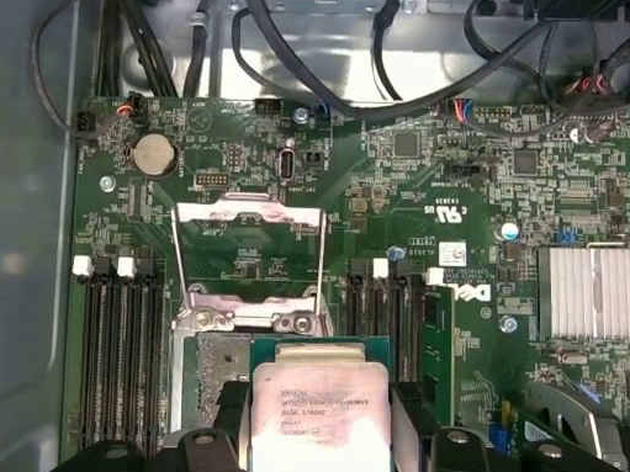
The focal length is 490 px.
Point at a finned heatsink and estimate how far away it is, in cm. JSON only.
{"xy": [592, 293], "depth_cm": 22.0}
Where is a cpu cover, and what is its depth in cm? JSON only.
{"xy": [260, 210], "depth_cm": 23.7}
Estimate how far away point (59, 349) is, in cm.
23.0
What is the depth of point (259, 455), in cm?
14.8
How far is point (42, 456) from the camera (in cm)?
22.3
